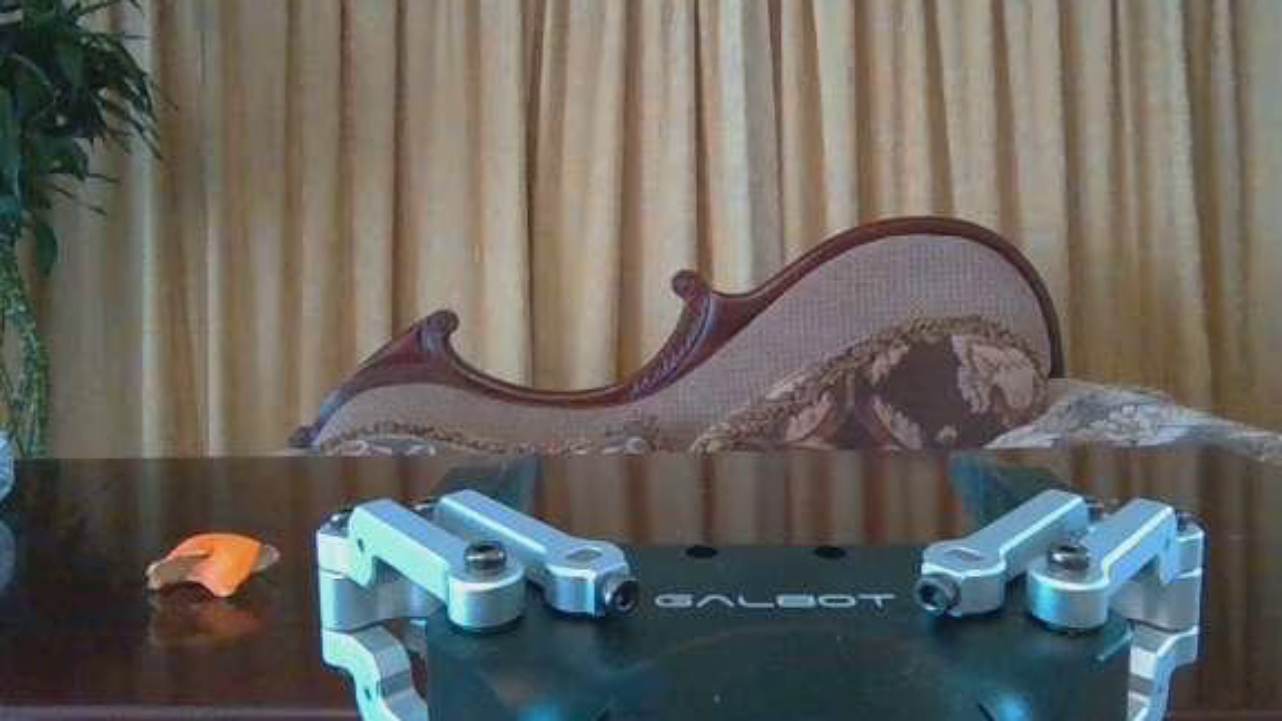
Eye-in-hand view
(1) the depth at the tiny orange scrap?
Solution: It's about 43.7 cm away.
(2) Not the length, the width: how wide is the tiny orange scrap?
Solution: That'd be about 3.2 cm.
